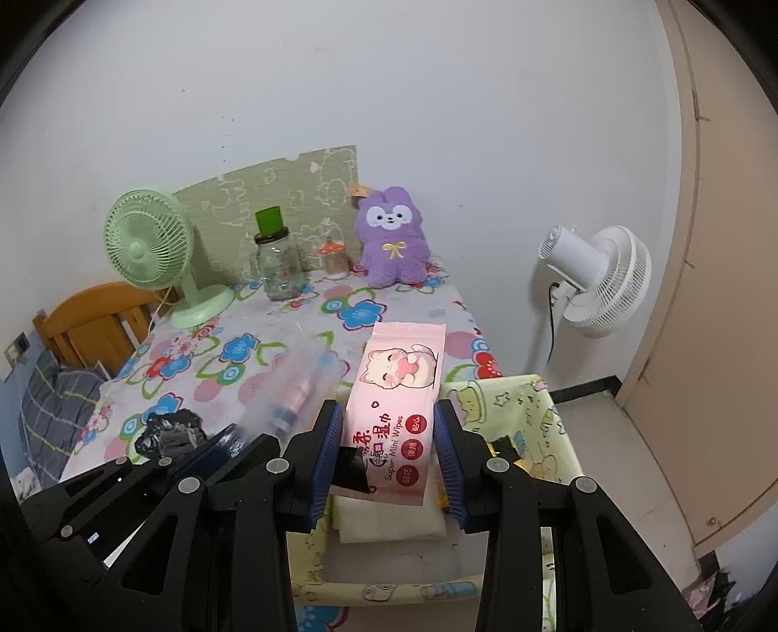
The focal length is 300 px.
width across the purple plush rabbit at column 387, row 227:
5 inches
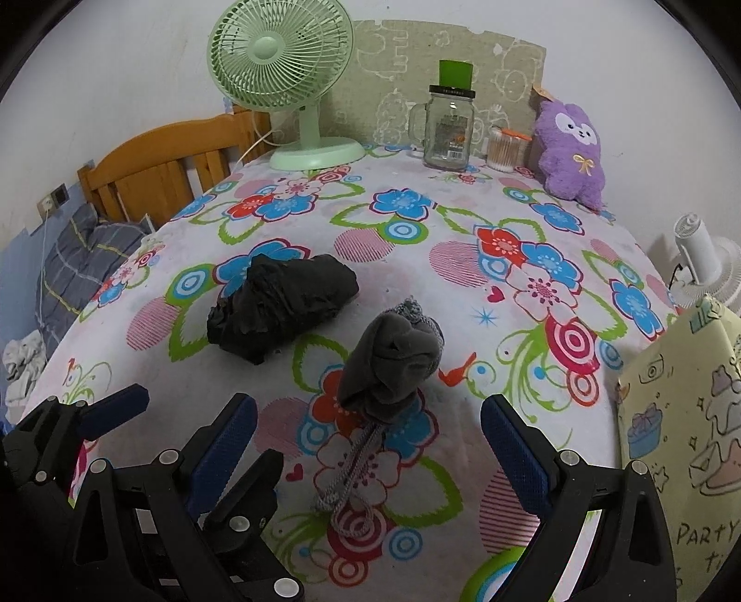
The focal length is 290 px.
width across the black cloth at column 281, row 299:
2 inches
